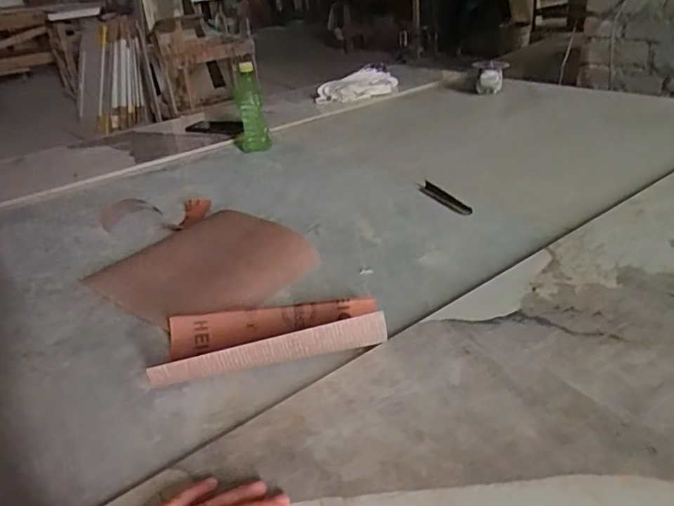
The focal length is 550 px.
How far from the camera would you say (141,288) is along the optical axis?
722mm

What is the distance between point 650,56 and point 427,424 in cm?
144.2

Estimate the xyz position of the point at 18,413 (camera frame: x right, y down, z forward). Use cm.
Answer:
(-31.8, 16.0, 54.6)

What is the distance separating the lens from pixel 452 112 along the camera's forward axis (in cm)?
131.4

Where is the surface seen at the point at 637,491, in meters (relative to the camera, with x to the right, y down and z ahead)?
(0.217, 0.172, 0.396)

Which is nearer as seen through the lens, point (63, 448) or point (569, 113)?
point (63, 448)

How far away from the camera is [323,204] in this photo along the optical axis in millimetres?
938

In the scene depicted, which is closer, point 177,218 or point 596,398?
point 596,398

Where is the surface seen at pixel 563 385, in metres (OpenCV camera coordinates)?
(0.206, 0.120, 0.498)

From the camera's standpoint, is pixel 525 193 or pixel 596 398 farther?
pixel 525 193

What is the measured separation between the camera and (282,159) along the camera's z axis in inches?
47.58

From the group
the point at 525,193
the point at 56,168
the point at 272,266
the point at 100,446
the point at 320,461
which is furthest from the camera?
the point at 56,168

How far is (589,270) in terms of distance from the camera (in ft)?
2.16

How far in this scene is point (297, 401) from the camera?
51.7 cm

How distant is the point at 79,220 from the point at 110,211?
59 mm

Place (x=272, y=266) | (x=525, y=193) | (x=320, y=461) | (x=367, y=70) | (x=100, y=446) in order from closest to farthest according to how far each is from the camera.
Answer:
(x=320, y=461), (x=100, y=446), (x=272, y=266), (x=525, y=193), (x=367, y=70)

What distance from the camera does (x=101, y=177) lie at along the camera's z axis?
116.9cm

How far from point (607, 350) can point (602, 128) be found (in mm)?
782

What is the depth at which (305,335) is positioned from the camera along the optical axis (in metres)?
0.53

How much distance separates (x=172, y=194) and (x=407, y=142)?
0.50m

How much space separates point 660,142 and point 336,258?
2.274 feet

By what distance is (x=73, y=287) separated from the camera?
0.77 meters

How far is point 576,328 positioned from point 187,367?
39.5 cm
